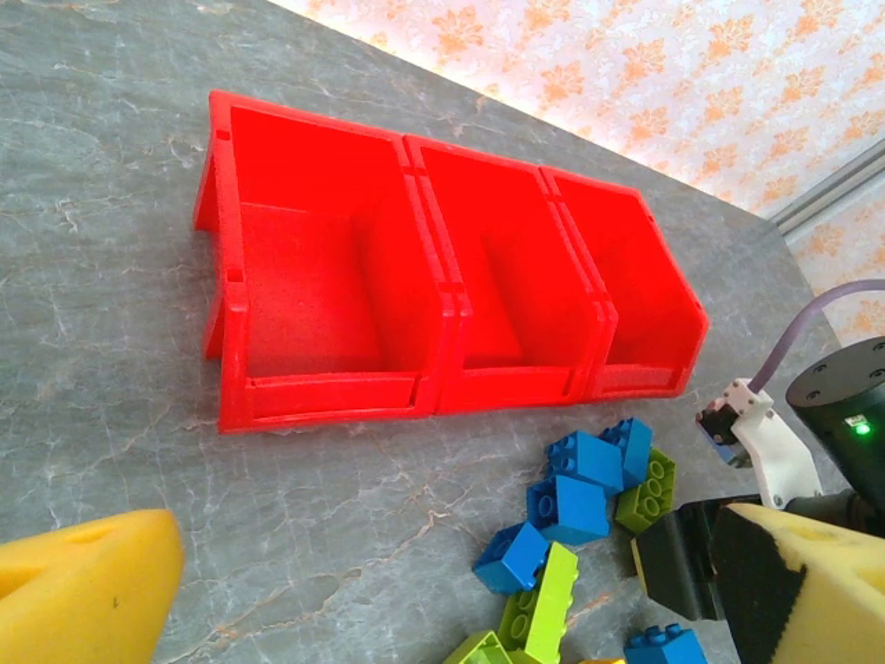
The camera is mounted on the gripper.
(1) How far laterally do the gripper fingers have to travel to be aligned with the blue lego at pixel (508, 566)?
Solution: Best guess: 36 mm to the right.
(2) Need the left-right offset of the long lime green brick at pixel (533, 625) wrt the fingertips.
Solution: Best guess: 48 mm to the right.
(3) find the forward offset of the blue brick at pixel (567, 505) from the fingertips along the tool axis
Solution: That'd be 185 mm.
(4) does the gripper need to shift left to line up with the blue brick at pixel (567, 505)
Solution: no
(5) If the gripper moves 110 mm in the direction it points, is it still short of the blue lego at pixel (508, 566), or not?
Solution: yes
(6) Quick check: fingertips to the long lime green brick at pixel (533, 625), along the approach axis, how far?
Solution: Approx. 119 mm.
(7) Need the vertical delta between the gripper's pointing axis and the long lime green brick at pixel (533, 625) in end-effector coordinates.
Solution: Just 189 mm down.
